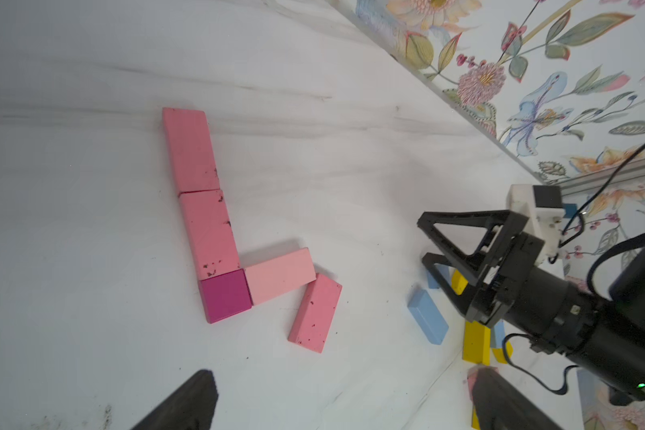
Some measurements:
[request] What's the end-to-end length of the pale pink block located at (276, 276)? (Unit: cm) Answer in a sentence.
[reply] It's about 5.8 centimeters long.
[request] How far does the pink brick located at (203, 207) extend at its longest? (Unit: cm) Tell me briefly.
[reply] 5.9 centimeters or so.
